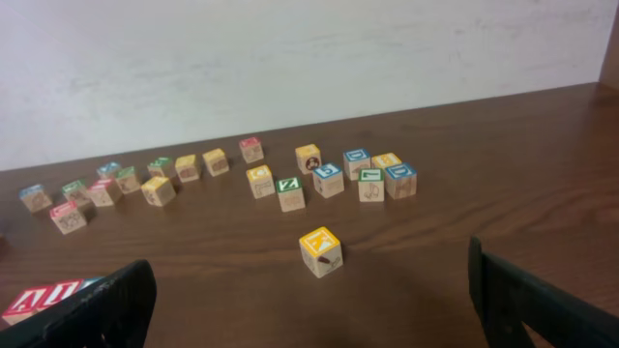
Distance from the claw tips to the cube at (327, 173) is estimated at 30.8 centimeters.
Laterally, the red-lettered block at (22, 308) lies away from the gripper tips by 25.8 centimeters to the left.
To point straight at the red-lettered block at (22, 308), the robot's hand shifts in its camera picture down.
